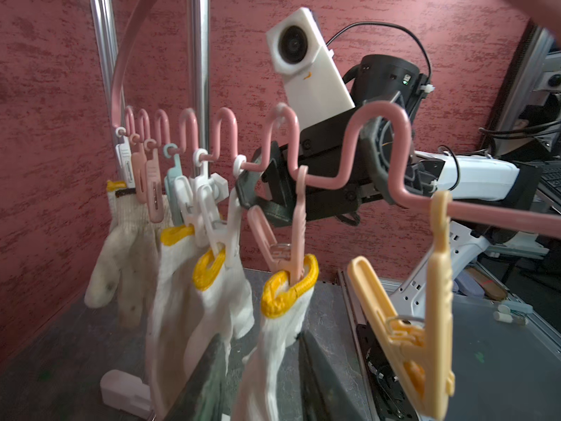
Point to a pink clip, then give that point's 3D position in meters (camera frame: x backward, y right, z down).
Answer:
(295, 234), at (-0.121, 0.007, 0.011)

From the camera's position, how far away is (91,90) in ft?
1.880

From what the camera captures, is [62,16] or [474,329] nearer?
[62,16]

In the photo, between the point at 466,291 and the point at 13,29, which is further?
the point at 466,291

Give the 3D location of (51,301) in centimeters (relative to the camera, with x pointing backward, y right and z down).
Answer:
(-52.3, -54.9, 20.3)

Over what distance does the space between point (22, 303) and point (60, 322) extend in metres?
0.086

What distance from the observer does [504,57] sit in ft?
1.926

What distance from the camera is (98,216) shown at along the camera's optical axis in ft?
2.116

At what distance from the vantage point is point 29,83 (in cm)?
42.3

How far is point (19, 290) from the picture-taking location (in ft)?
1.473

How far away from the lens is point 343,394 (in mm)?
67

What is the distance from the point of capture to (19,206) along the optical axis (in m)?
0.429

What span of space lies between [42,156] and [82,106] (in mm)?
162

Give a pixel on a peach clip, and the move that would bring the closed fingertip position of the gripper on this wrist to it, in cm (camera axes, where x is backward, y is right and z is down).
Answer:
(412, 328), offset (0.6, 5.5, -1.0)

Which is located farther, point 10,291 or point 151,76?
point 151,76

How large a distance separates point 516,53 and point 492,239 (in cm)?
45.5

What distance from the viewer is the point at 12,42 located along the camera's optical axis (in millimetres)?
386

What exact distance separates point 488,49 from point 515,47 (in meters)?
0.055

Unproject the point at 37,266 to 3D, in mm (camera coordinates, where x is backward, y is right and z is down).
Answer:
(-480, -538, 116)
